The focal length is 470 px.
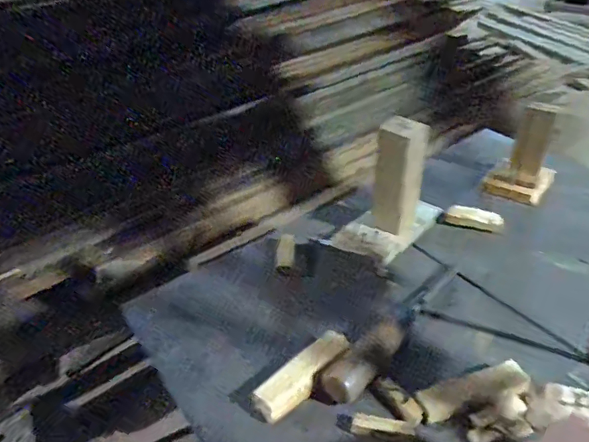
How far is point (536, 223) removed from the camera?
59.1cm

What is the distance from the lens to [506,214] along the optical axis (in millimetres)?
613

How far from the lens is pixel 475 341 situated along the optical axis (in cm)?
45.1

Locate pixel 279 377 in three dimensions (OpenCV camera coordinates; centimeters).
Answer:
(-1.3, 13.8, 41.7)

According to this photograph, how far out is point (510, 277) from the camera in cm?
53.3

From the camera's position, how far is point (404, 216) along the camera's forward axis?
0.566m

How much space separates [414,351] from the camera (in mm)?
445

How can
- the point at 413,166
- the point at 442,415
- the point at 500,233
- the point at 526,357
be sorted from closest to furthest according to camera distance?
the point at 442,415 < the point at 526,357 < the point at 413,166 < the point at 500,233

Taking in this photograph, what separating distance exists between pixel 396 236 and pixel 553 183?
25.9 centimetres

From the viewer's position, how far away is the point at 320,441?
399 millimetres

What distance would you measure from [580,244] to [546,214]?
6.4 centimetres

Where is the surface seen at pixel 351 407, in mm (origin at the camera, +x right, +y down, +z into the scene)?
(49, 160, 405)

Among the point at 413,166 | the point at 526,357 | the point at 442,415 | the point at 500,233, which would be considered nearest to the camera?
the point at 442,415

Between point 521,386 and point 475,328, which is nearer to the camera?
point 521,386

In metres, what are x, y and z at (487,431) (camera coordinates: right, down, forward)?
(0.155, 0.169, 0.381)

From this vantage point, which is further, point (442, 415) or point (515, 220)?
point (515, 220)

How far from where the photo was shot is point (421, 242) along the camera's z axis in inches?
22.73

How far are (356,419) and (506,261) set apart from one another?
0.900 ft

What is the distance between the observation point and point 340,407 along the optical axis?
0.407 meters

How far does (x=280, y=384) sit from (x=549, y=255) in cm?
35.0

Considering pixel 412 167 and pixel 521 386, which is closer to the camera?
pixel 521 386

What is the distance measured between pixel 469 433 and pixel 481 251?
23.9cm

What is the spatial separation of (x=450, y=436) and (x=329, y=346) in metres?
0.124
